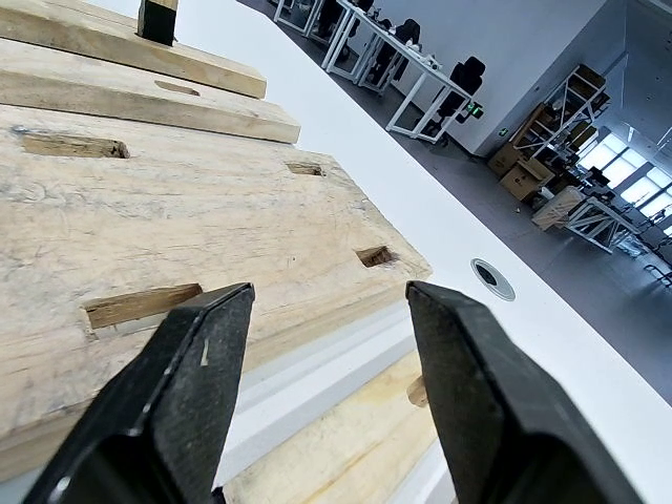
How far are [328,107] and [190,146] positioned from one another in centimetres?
33.5

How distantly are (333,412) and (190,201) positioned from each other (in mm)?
115

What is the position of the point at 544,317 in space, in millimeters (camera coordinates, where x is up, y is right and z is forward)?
(-50, 231, 349)

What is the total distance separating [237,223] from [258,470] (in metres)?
0.107

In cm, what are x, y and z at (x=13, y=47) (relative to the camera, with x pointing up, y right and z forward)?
(11.7, -16.7, 16.0)

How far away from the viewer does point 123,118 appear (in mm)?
201

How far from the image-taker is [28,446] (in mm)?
77

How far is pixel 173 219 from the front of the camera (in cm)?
13.8

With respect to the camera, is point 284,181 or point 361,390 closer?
point 361,390

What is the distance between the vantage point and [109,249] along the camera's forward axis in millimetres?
113

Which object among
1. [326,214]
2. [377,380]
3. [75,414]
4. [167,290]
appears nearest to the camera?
[75,414]

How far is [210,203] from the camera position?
0.516 feet

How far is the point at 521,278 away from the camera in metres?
0.395

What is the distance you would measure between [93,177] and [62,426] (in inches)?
3.83

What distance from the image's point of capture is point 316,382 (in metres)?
0.154

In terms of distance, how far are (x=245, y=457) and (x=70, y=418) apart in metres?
0.062

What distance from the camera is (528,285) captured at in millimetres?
393

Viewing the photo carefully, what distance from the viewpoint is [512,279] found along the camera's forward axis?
378mm

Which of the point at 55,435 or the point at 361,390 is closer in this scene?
the point at 55,435

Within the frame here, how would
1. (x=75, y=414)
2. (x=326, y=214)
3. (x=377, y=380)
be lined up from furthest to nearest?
(x=326, y=214), (x=377, y=380), (x=75, y=414)

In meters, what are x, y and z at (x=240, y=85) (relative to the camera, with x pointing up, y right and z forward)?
(0.173, -0.085, 0.297)

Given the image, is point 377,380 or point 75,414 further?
point 377,380

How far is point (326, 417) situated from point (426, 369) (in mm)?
57
